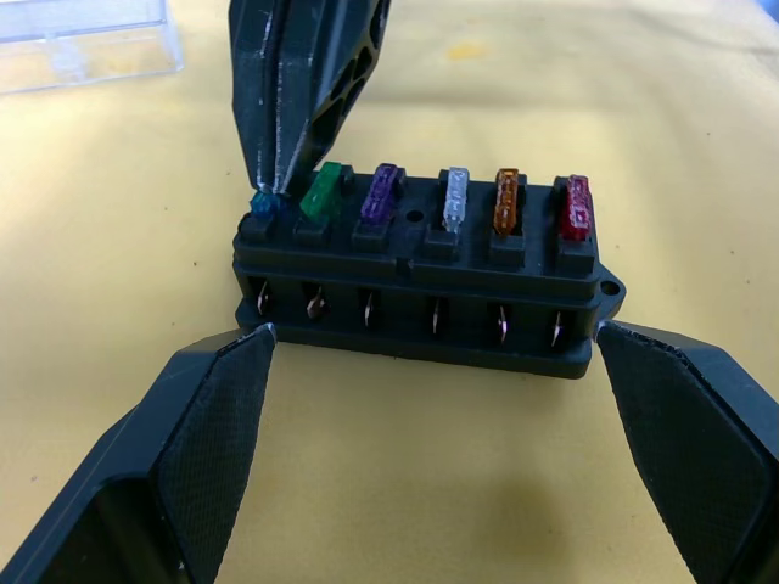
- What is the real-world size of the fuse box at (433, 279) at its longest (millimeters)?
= 104
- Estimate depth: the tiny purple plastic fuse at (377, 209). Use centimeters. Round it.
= 12
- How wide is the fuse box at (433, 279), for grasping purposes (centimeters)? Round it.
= 5
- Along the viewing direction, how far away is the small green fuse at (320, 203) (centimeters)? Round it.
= 12
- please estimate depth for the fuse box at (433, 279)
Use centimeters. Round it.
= 12
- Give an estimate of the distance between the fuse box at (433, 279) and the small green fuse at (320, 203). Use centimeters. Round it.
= 3
